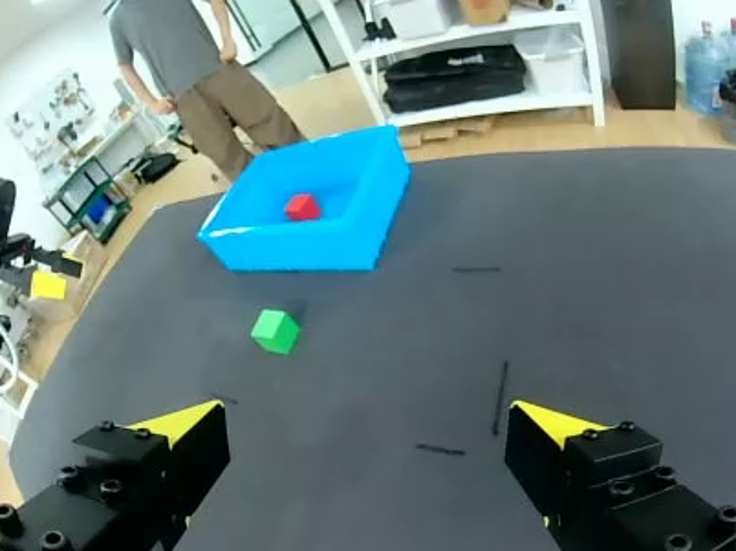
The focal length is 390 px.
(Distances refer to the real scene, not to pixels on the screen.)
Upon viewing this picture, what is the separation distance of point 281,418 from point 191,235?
0.429 metres

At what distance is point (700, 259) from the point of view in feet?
0.792

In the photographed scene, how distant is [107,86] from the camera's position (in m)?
3.554

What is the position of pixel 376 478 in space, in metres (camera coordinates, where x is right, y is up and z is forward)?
(0.005, -0.147, 0.254)

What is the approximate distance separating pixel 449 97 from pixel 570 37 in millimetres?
683

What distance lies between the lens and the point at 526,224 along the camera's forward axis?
1.148 feet

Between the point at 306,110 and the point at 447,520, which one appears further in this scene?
the point at 306,110

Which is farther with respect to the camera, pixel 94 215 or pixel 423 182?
pixel 94 215

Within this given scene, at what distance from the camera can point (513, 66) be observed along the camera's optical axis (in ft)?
4.989

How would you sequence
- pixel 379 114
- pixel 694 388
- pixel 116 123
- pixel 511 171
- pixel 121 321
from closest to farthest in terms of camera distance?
pixel 694 388 → pixel 511 171 → pixel 121 321 → pixel 379 114 → pixel 116 123

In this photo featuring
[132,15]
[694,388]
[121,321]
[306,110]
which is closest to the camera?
[694,388]

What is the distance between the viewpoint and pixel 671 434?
0.594ft

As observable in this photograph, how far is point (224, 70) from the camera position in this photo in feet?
4.299

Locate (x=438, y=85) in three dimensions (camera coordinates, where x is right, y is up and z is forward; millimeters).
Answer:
(333, 917, 1686)

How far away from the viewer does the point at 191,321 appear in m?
0.468

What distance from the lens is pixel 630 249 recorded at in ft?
0.924

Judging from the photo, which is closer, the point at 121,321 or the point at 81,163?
the point at 121,321

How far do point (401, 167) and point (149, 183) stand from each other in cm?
415.0

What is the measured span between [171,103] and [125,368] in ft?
4.173

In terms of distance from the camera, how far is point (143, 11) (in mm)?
1042

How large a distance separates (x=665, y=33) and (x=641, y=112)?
1.437ft

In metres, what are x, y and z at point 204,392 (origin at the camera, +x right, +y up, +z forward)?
(-0.177, -0.126, 0.380)

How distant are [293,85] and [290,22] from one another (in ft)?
2.273
